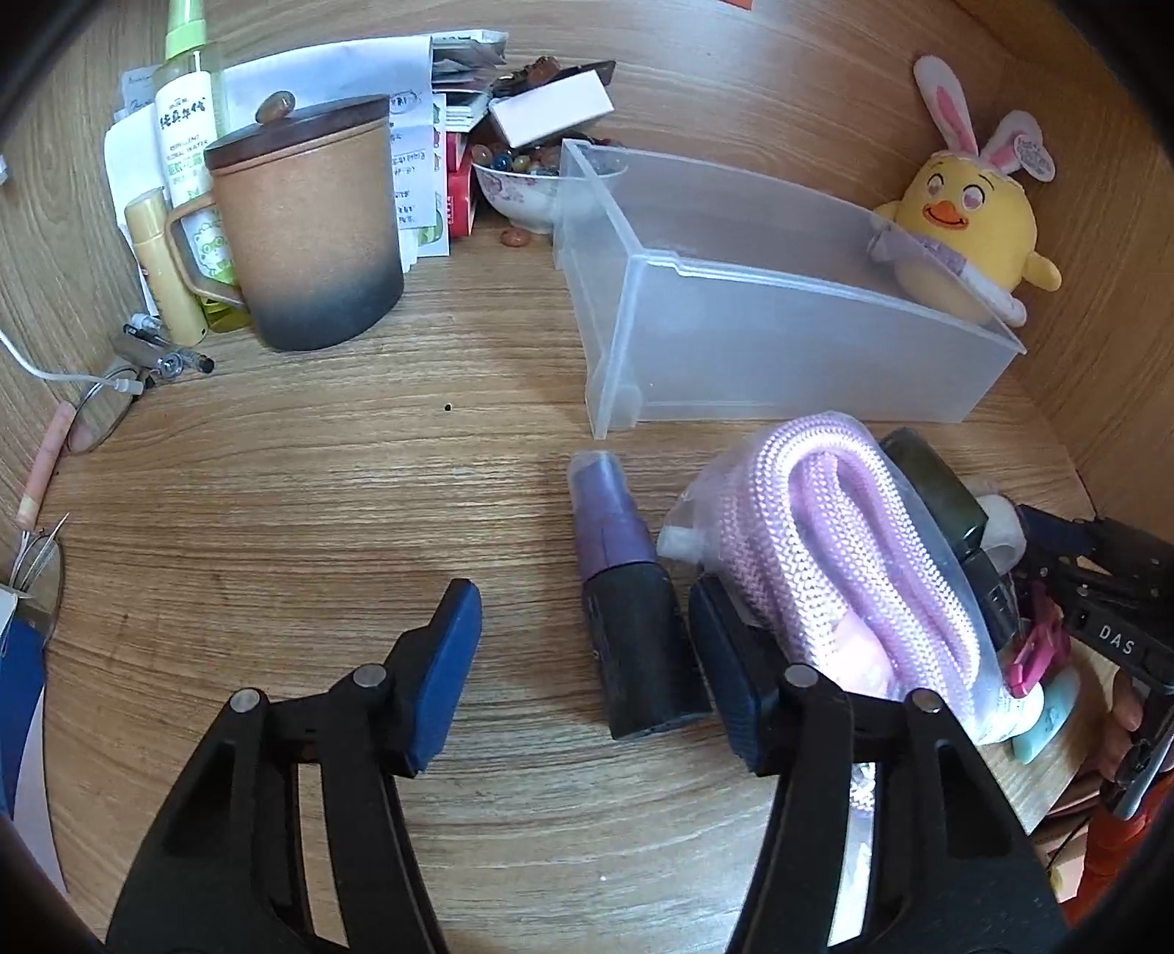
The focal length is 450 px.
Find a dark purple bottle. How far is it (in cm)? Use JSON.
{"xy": [654, 690], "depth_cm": 9.1}
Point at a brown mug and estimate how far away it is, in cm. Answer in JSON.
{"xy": [303, 197], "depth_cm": 12.6}
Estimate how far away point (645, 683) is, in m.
0.093
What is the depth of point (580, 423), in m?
0.177
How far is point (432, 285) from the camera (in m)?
0.229
